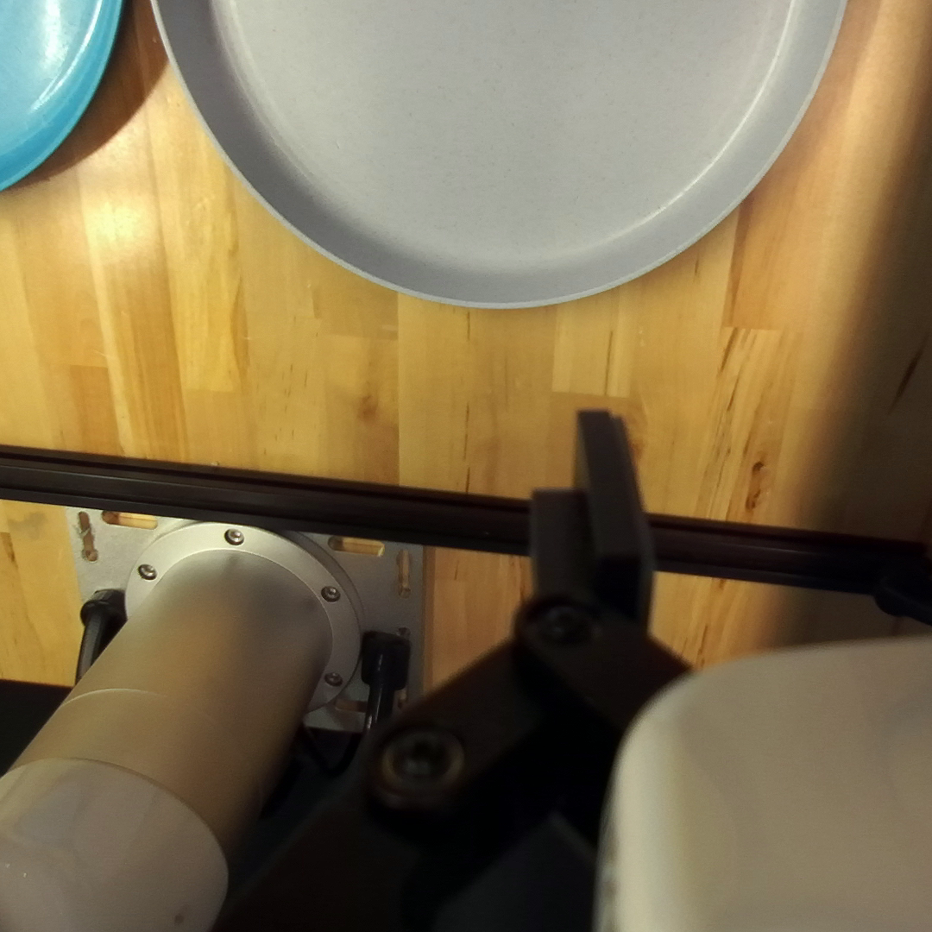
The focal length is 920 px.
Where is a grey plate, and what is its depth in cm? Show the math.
Position in the image: (501, 147)
Edges: (225, 153), (777, 153)
Span in the image = 777 - 225 = 552 px
Physical span ~ 21.3 cm
Depth = focal length * physical span / span in the image = 920 * 21.3 / 552 = 35.5 cm
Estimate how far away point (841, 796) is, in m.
0.067
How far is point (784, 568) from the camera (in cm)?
43.1
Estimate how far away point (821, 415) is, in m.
0.407
